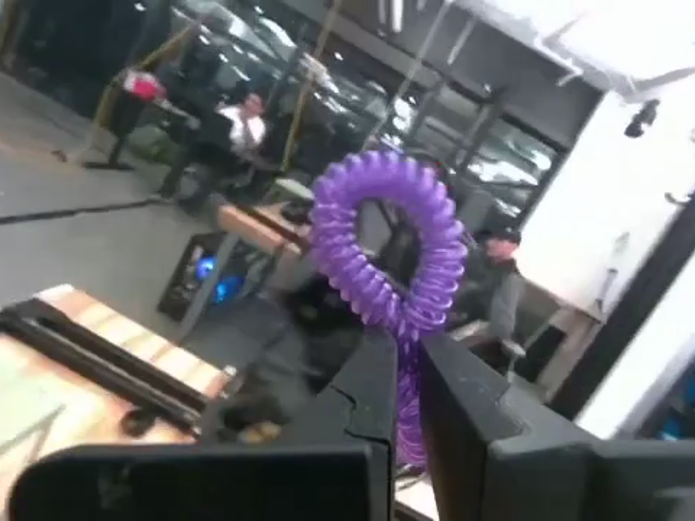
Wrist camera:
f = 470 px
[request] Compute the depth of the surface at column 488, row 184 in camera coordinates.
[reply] 453.2 cm or so.
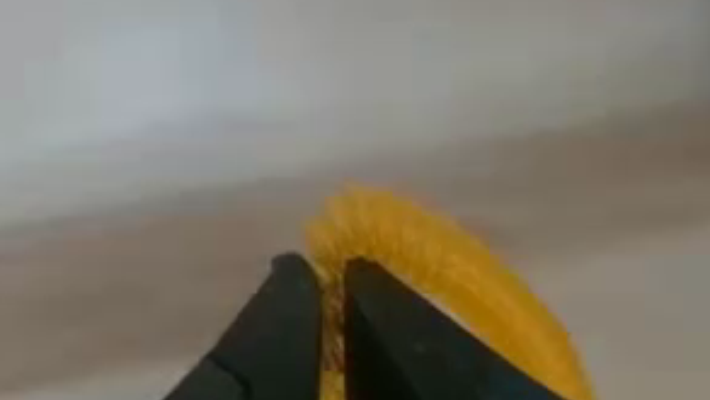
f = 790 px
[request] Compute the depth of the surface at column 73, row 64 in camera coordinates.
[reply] 15.1 cm or so.
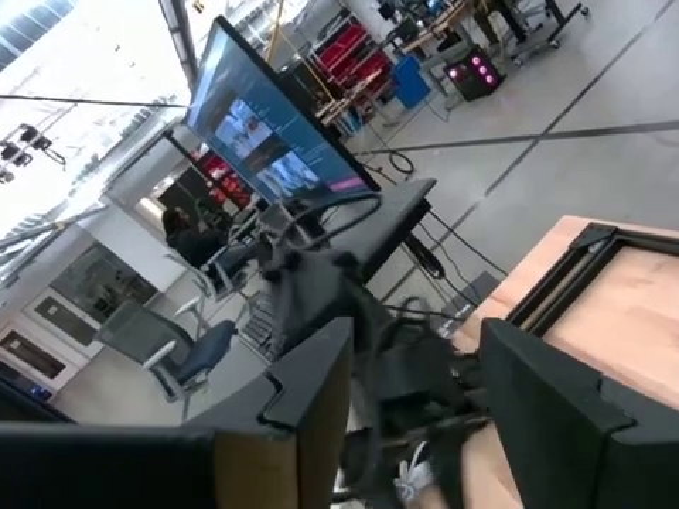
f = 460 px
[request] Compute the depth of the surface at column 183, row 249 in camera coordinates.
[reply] 402.7 cm or so.
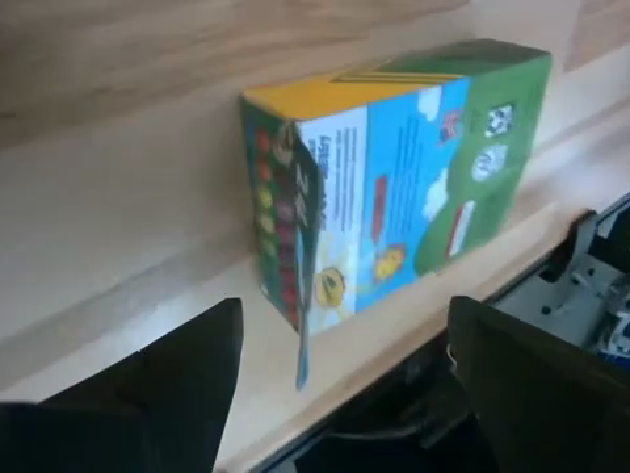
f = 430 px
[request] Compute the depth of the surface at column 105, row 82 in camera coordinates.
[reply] 9.3 cm or so.
